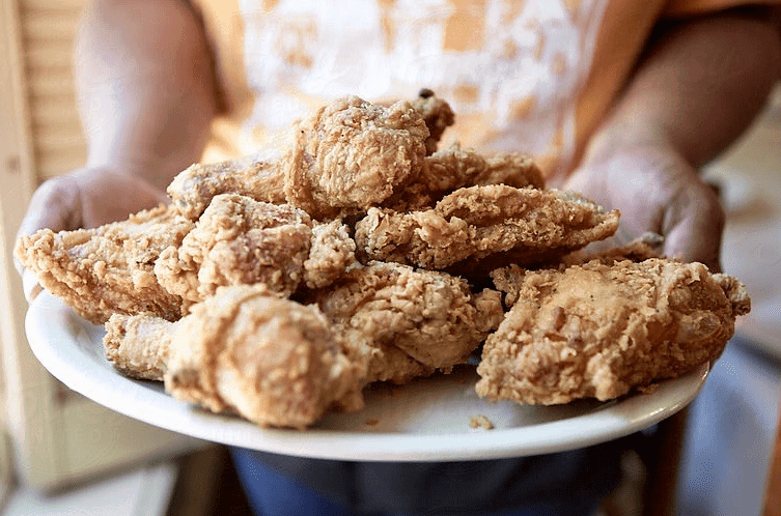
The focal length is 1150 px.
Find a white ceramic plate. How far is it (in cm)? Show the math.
Location: (368, 427)
Endpoints: (36, 354), (690, 401)
Apparent size = √((690 − 36)² + (401 − 354)²) = 656 px
True size ≈ 26.5 cm
Distance from the camera = focal length × true size ÷ apparent size = 1150 × 26.5 ÷ 656 = 46.5 cm
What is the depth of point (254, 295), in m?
0.459
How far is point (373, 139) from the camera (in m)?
0.521
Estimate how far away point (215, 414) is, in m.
0.449
